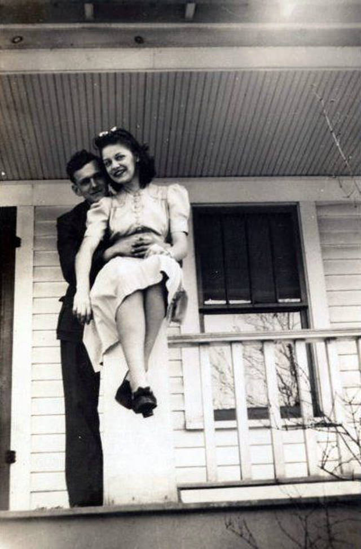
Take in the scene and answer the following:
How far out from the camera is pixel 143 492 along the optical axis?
3.08m

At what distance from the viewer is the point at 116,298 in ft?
10.6

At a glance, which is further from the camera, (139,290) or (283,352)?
(283,352)

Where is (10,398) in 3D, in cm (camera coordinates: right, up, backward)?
(-127, -93, -498)

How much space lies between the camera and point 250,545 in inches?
114

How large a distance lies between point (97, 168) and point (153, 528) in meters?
2.09

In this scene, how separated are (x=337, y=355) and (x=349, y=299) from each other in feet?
5.88

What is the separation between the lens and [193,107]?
15.8 feet

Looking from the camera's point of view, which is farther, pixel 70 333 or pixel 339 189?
pixel 339 189

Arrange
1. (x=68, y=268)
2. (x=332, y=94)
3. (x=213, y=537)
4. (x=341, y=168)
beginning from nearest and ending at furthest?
(x=213, y=537), (x=68, y=268), (x=332, y=94), (x=341, y=168)

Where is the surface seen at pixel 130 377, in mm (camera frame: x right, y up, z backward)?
(-239, -487, -3164)

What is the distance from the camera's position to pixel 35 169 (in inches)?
213

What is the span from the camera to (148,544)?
9.53 feet

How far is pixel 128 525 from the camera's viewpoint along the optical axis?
9.62 feet

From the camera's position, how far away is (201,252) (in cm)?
550

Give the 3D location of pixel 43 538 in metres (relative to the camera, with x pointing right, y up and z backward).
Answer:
(-0.59, -1.14, -2.88)

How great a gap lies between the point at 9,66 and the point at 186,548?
10.4ft

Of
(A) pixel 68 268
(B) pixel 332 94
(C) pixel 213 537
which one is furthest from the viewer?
(B) pixel 332 94

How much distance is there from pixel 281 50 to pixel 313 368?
239cm

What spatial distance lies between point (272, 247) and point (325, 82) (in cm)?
149

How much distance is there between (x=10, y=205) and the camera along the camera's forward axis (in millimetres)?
5449

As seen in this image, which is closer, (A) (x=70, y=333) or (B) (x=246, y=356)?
(A) (x=70, y=333)

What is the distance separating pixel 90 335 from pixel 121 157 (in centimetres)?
99
